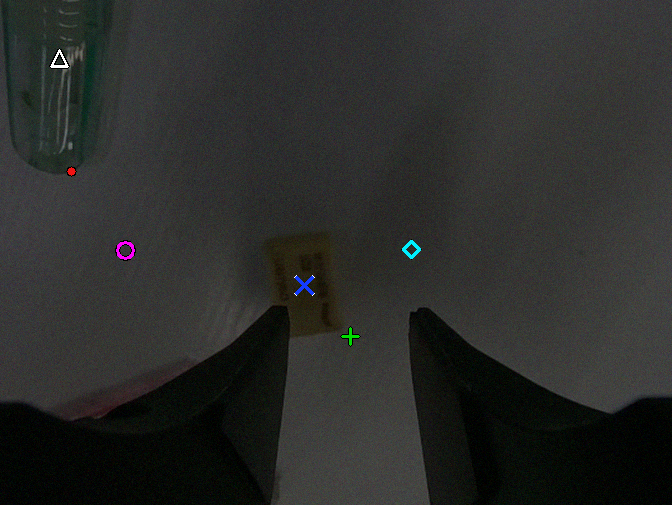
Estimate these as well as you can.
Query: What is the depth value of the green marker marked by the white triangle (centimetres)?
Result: 13.8 cm
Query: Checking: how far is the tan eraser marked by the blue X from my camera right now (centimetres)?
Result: 16.2 cm
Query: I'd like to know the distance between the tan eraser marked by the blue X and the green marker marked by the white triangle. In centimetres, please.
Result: 9.6 cm
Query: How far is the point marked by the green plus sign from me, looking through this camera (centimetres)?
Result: 17.9 cm
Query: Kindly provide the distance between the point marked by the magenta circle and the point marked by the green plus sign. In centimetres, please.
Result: 8.2 cm
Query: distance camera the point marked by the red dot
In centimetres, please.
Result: 15.6 cm
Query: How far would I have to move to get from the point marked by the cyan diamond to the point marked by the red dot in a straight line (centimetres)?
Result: 11.3 cm
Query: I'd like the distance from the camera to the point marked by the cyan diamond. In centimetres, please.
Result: 17.0 cm
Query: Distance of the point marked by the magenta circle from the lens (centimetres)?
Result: 16.5 cm
